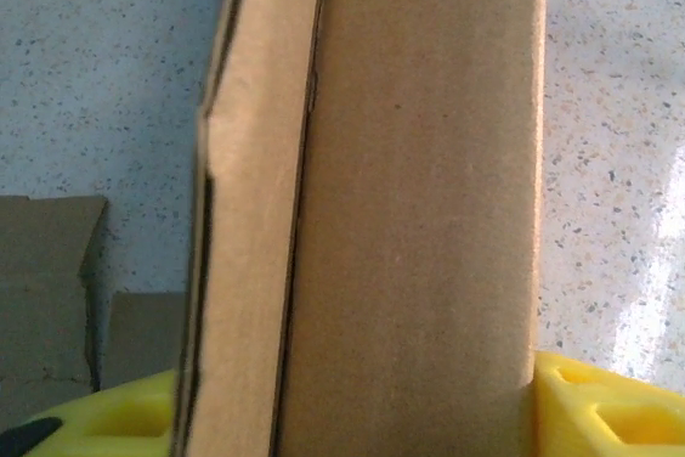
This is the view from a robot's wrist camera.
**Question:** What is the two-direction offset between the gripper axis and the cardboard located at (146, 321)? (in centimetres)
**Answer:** You'd move 12.9 centimetres to the left and 9.4 centimetres down.

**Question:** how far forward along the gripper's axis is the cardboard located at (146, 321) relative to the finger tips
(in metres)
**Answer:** About 0.121 metres, forward only.

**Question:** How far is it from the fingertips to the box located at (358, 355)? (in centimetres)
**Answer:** 2.2 centimetres in a straight line.

